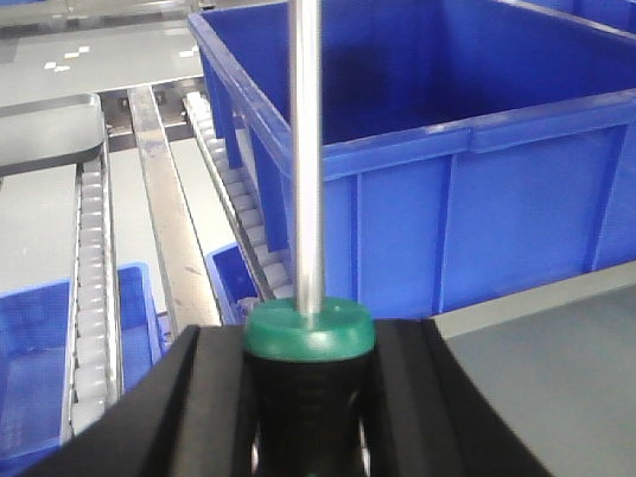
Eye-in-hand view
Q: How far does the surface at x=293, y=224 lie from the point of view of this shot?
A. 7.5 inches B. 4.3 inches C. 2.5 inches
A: B
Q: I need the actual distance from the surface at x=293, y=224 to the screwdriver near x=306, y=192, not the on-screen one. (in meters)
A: 0.007 meters.
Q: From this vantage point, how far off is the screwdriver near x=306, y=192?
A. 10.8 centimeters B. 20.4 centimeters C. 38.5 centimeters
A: A
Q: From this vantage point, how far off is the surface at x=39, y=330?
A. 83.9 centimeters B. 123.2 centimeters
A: B
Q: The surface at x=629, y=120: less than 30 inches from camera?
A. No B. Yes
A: B
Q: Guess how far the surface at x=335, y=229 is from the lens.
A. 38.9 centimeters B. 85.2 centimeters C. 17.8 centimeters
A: A
